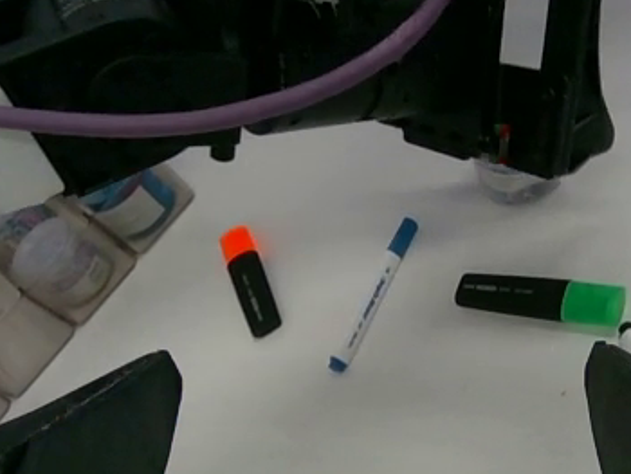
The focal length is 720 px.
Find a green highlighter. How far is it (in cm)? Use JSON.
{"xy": [552, 300], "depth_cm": 42.1}
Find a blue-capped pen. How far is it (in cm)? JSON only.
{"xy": [408, 231], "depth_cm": 51.0}
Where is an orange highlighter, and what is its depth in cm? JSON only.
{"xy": [251, 285], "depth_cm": 53.1}
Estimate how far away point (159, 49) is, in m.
0.24
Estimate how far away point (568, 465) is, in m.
0.38
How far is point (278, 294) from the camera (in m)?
0.54
